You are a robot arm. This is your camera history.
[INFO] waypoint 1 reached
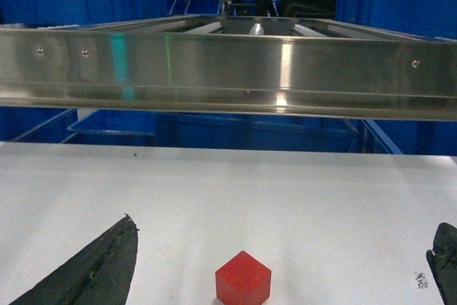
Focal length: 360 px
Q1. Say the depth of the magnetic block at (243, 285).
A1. 11.4 inches

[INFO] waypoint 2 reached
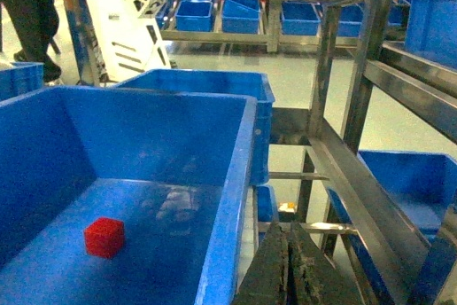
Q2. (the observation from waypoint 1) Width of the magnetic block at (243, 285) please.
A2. 1.8 inches

